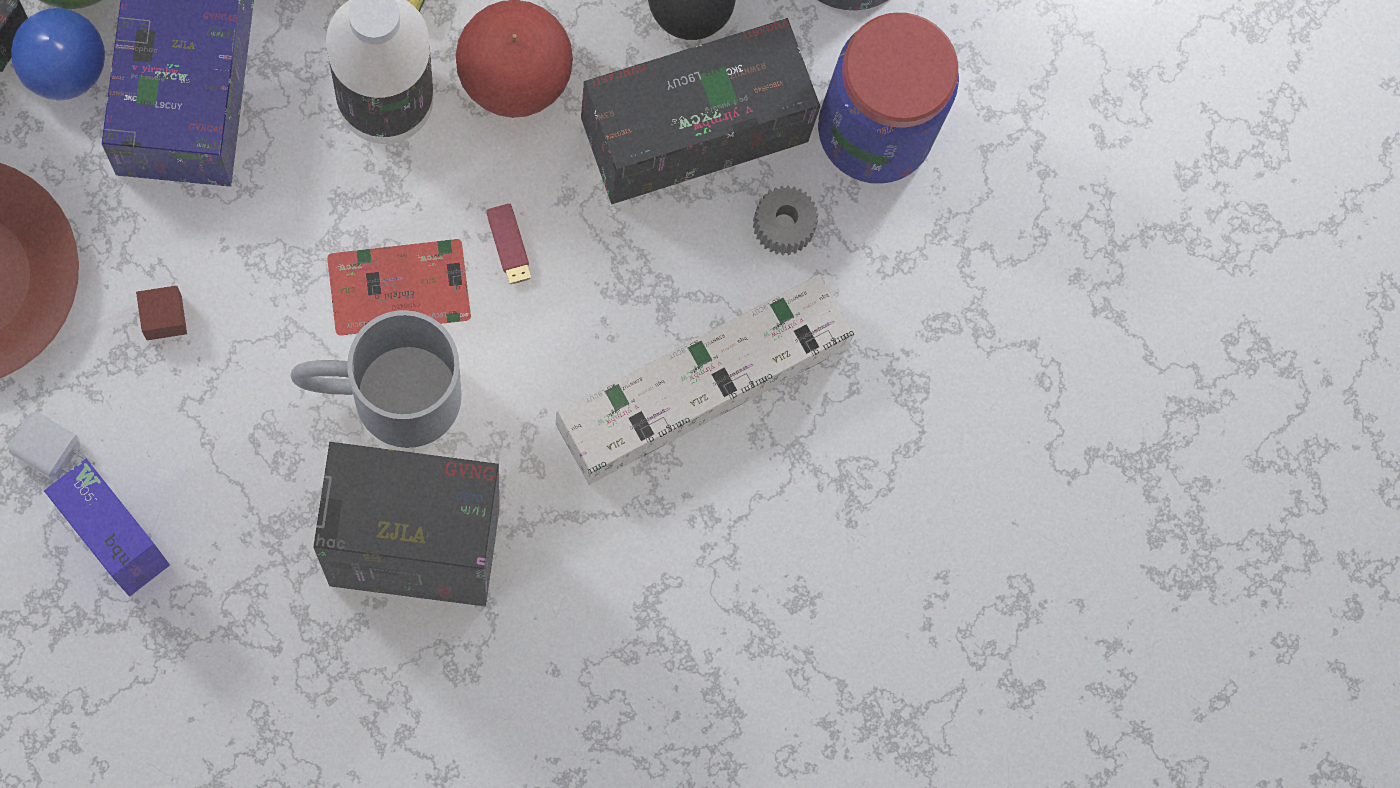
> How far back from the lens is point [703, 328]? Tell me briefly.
About 184 centimeters.
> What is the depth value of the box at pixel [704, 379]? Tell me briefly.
Close to 179 centimeters.
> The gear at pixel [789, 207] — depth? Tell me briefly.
Around 184 centimeters.
